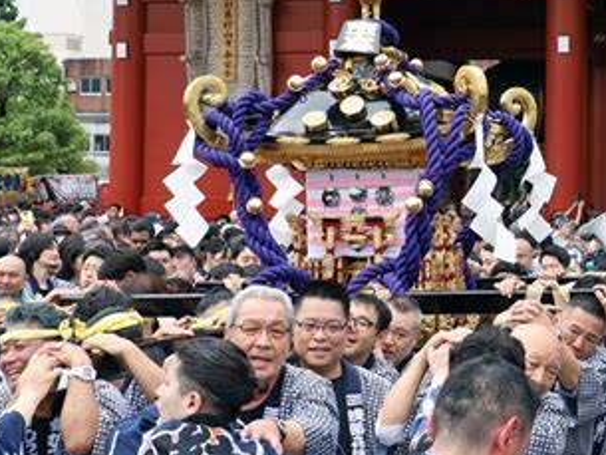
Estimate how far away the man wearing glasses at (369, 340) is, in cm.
638.7
